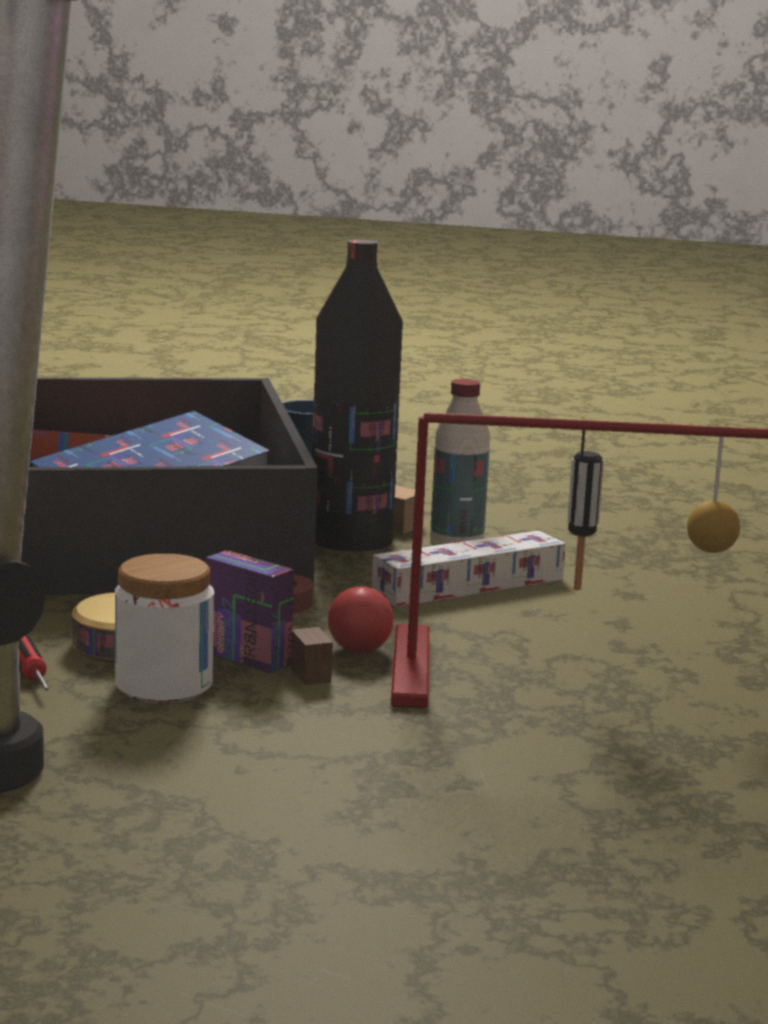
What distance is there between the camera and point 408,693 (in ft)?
4.247

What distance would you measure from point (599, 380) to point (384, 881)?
1.630 meters

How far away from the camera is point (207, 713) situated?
1.270m

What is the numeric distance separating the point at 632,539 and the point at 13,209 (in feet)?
2.960

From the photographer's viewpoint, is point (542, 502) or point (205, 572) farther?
point (542, 502)

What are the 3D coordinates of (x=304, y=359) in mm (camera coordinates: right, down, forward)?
(-128, -245, 2626)

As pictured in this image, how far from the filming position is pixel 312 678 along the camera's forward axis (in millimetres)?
1333

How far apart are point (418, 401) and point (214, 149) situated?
2.452 m

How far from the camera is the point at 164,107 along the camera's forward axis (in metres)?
4.595

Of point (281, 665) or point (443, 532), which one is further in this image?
point (443, 532)

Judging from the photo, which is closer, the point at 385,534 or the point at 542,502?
the point at 385,534

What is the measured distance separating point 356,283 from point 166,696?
20.67 inches

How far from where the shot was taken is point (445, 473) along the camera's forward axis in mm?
1675

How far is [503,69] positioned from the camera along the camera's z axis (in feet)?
14.398

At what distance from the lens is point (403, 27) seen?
4409 mm

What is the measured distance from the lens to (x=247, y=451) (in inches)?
65.10

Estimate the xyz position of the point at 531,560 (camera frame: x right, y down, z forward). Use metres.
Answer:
(0.143, 0.047, 1.588)
